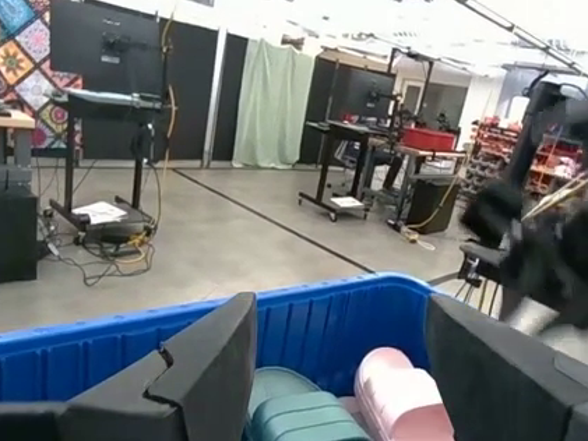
[request] Is the green slide at (298, 431) less than 20 centimeters away from where the picture was taken? True or false?
[reply] False.
[request] Tell me the distance from the camera to pixel (102, 113). Measure in centimetres.
[reply] Approx. 294 centimeters.
[request] Camera distance of pixel (111, 56)? Measure in centimetres.
[reply] Approx. 285 centimeters.
[request] How far does pixel (411, 85) lie from the point of view of this shot? Measure in centimetres.
[reply] Approx. 524 centimeters.
[request] Do you think pixel (335, 131) or pixel (313, 78) is closer to the camera?
[reply] Pixel (335, 131).
[request] Which object has the greater depth, pixel (176, 282) or pixel (63, 399)?
[reply] Pixel (176, 282).
